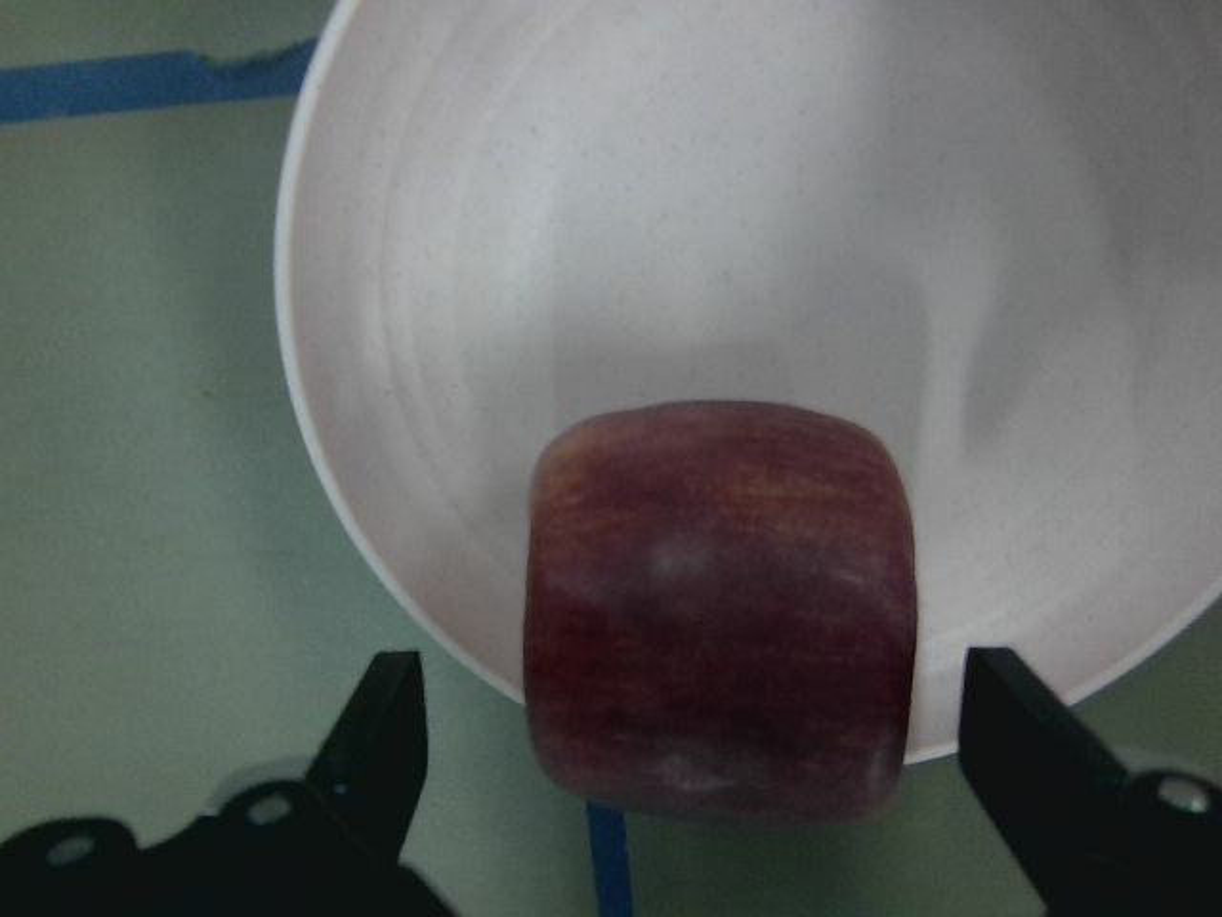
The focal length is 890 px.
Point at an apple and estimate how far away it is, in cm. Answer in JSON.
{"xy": [718, 635], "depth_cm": 12.9}
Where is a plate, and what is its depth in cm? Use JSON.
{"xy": [930, 224], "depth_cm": 17.7}
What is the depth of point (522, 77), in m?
0.164
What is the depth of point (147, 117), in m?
0.175
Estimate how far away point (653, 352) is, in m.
0.187
